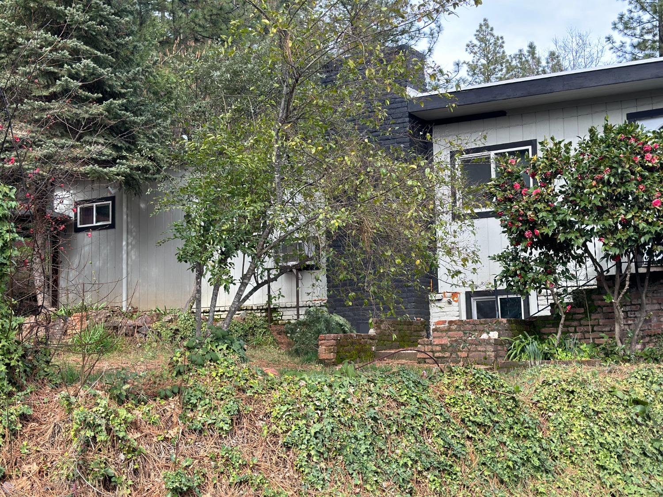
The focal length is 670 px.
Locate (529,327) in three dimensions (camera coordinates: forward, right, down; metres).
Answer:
(9.49, 2.81, 1.13)

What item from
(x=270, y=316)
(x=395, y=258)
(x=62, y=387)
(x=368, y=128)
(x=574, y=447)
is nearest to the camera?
(x=62, y=387)

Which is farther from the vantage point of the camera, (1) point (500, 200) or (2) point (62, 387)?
(1) point (500, 200)

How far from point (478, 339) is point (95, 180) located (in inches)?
350

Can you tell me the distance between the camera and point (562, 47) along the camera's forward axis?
25250 mm

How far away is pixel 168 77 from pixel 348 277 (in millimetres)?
7712

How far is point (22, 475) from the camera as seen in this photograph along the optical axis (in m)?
4.33

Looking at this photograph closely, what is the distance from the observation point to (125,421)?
463 centimetres

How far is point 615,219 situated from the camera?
8.53 metres

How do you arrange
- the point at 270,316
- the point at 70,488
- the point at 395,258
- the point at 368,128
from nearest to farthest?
the point at 70,488
the point at 395,258
the point at 368,128
the point at 270,316

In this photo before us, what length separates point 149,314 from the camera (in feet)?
40.6

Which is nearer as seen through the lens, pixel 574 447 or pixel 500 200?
pixel 574 447

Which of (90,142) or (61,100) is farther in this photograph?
(90,142)

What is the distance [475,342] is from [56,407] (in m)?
5.28

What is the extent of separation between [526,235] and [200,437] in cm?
570

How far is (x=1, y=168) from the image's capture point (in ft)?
19.0

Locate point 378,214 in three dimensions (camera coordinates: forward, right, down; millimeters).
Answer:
(7621, 538, -384)

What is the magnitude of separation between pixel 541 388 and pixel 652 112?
6699 mm

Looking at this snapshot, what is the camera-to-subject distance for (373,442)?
5141 mm

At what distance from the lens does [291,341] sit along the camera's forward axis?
37.6ft

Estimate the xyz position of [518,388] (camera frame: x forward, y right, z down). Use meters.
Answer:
(6.39, 1.79, 1.34)

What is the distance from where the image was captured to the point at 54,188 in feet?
24.6

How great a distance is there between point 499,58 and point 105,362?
19739mm
